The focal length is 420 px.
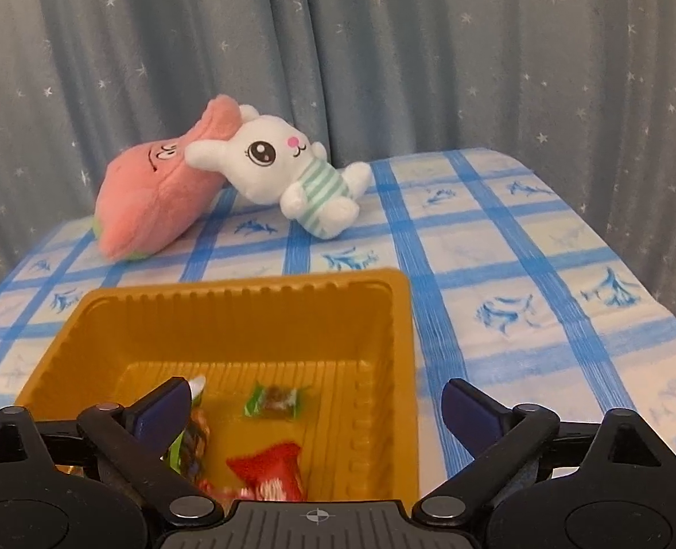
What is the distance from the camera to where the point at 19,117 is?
1.948 ft

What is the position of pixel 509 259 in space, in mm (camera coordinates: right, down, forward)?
(167, -15, 394)

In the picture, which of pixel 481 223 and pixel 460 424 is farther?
pixel 481 223

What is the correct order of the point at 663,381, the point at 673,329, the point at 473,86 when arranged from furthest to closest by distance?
1. the point at 473,86
2. the point at 673,329
3. the point at 663,381

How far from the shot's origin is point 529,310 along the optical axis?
1.095 ft

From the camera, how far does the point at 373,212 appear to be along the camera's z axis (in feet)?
1.676

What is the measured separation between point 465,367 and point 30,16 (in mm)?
815

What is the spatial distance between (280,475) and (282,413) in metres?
0.063

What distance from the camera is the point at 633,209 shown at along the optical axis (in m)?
0.835

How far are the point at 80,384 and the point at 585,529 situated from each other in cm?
34.3

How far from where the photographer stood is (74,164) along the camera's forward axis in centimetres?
65.6

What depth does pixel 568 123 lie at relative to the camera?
65.5cm

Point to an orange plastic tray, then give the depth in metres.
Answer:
(249, 283), 0.303 metres

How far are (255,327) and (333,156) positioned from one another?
0.449m

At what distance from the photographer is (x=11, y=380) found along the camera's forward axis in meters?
0.341

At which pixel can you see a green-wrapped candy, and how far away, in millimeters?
[275, 400], 280 millimeters

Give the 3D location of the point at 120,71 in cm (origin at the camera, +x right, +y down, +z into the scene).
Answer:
(-36.0, -34.3, 59.3)

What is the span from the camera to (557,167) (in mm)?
709

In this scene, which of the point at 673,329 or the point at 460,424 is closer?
the point at 460,424
